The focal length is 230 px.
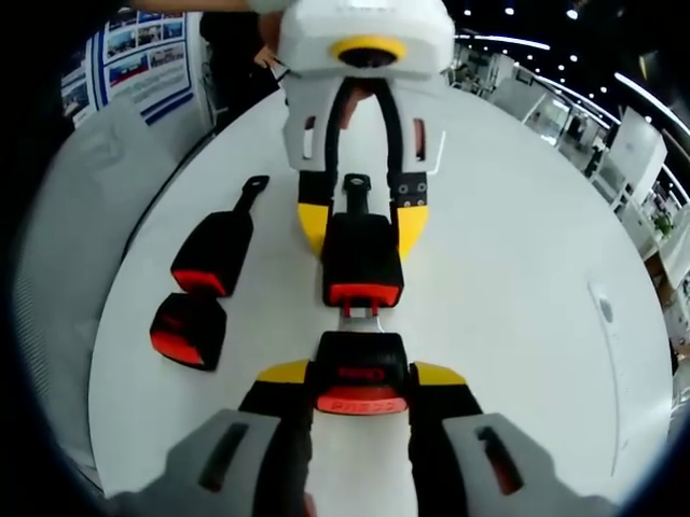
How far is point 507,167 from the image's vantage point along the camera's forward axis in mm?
333

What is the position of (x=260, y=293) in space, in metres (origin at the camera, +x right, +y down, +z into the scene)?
(-0.068, 0.022, 0.159)

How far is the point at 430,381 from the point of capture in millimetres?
87

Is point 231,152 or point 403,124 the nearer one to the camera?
point 403,124

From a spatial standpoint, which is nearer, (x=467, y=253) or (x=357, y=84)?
(x=357, y=84)

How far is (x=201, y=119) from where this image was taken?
1513 mm

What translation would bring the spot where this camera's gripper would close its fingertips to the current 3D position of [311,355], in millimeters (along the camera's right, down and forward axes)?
(-30, -3, 11)

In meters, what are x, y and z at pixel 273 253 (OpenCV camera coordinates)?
(-0.065, -0.009, 0.182)

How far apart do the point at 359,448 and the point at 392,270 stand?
4.50 inches

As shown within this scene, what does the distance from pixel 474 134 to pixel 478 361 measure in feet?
1.697

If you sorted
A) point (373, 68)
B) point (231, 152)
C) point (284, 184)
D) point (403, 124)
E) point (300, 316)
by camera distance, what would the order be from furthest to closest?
point (231, 152)
point (284, 184)
point (300, 316)
point (403, 124)
point (373, 68)

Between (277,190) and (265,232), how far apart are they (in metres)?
0.064

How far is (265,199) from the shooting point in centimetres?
22.1

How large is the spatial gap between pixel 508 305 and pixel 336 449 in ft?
0.572

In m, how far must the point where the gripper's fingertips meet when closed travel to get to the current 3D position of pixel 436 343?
0.058

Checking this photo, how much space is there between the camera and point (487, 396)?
0.120 meters

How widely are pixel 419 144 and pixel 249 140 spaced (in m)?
0.323

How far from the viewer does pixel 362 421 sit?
0.113 m

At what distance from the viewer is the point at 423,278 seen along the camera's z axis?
176 millimetres

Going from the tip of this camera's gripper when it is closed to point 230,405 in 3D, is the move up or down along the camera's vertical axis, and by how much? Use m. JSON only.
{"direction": "down", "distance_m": 0.028}

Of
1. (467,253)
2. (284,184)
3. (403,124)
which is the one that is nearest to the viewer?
(403,124)

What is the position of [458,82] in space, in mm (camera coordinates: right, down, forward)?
(2338, -4007, 3410)

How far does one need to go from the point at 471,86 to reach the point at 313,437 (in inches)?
227.87

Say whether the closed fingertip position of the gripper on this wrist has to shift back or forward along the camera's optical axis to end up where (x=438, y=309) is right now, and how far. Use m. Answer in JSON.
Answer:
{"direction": "forward", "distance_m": 0.035}

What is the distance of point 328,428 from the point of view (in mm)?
109

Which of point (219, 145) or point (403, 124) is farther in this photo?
point (219, 145)

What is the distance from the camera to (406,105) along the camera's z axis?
101mm
